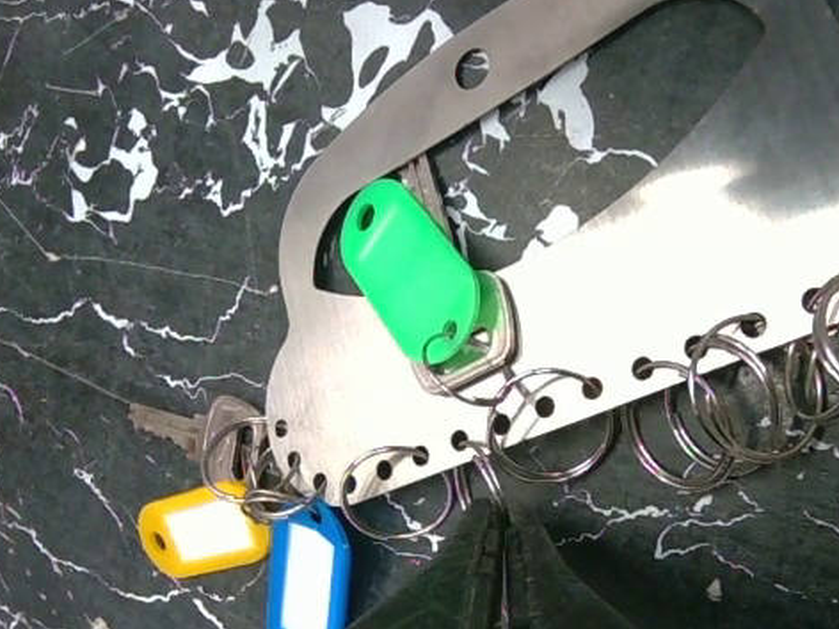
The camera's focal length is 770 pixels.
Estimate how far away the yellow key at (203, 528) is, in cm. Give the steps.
Real size ≈ 2.1 cm
Endpoints: (196, 490), (212, 570)
Size in the image = √((212 - 196)² + (570 - 490)²) = 82 px
Distance = focal length × real size / size in the image = 770 × 2.1 / 82 = 19.7 cm
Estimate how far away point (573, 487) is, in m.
0.149
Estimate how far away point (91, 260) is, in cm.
22.0
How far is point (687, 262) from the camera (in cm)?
13.1
